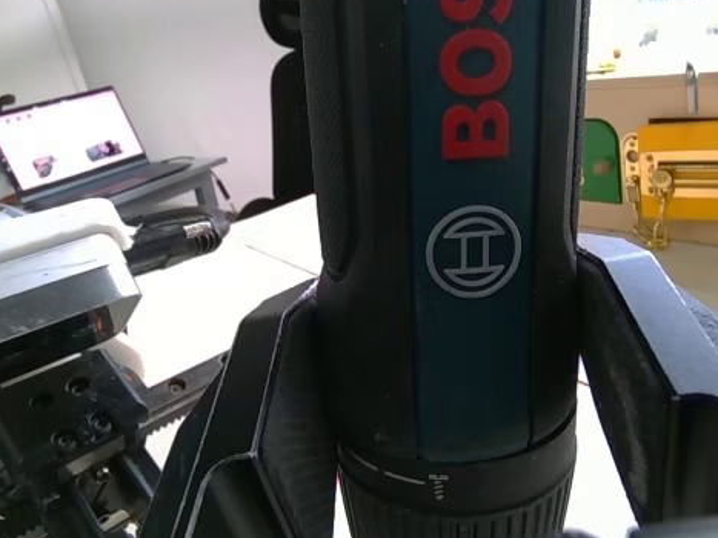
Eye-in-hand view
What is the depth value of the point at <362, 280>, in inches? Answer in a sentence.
In camera coordinates, the point at <362, 280> has a depth of 2.9 inches.
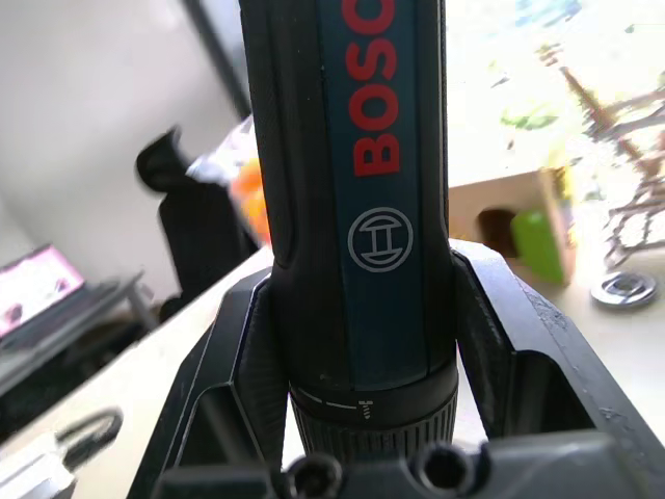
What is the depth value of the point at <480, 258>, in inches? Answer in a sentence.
In camera coordinates, the point at <480, 258> has a depth of 3.1 inches.
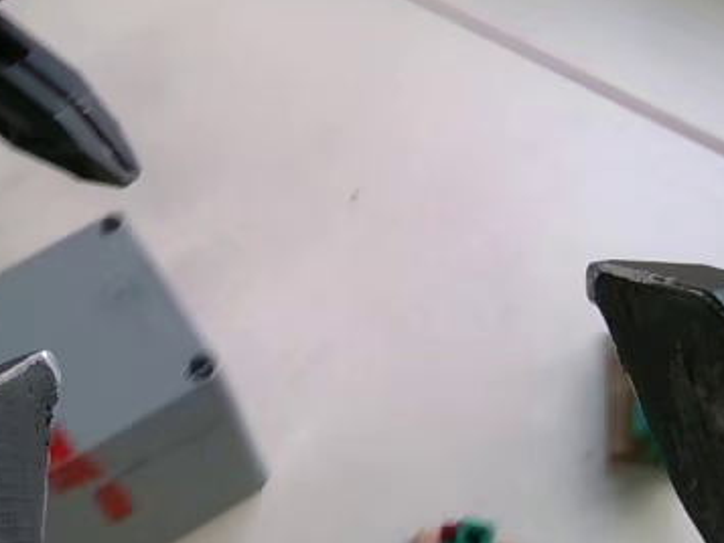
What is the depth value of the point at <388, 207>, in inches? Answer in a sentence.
In camera coordinates, the point at <388, 207> has a depth of 10.8 inches.
